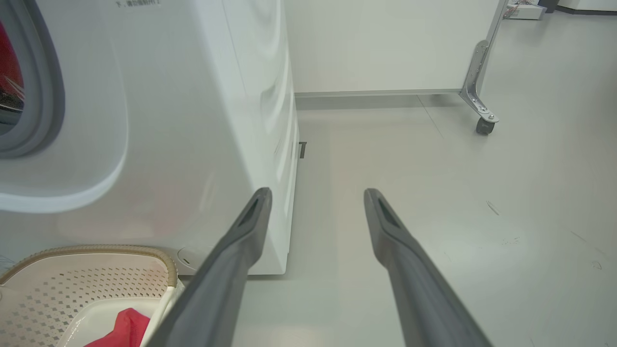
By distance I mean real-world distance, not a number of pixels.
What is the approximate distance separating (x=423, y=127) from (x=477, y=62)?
243mm

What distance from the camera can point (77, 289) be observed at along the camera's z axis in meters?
0.354

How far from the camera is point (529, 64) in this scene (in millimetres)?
1035

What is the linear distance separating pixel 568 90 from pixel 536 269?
89.1cm

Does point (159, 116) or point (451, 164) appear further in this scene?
point (451, 164)

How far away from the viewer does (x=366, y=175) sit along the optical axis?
1.890 ft

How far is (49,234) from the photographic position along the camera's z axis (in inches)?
11.97

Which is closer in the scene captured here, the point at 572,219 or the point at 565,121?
the point at 572,219

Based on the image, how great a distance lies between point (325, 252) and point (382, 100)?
656mm

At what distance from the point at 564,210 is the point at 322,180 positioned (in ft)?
1.642

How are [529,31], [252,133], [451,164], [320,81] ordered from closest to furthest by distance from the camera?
[252,133] < [451,164] < [320,81] < [529,31]

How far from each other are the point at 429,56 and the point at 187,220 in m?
0.766

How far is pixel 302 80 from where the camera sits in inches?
29.09

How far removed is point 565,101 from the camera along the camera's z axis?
76.8 cm

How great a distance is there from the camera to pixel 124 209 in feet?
0.860

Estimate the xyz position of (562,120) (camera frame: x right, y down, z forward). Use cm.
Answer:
(77.3, -22.6, 68.6)

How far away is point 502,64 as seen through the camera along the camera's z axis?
3.446ft

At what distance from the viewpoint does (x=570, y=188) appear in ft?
1.626

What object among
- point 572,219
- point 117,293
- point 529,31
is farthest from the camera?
point 529,31

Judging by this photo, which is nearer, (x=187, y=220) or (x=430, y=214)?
(x=187, y=220)

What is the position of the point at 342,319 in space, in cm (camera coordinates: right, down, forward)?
(5.2, 18.5, 35.0)

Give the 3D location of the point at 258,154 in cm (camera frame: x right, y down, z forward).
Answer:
(-5.3, -4.2, 25.3)

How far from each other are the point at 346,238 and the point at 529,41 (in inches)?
69.19
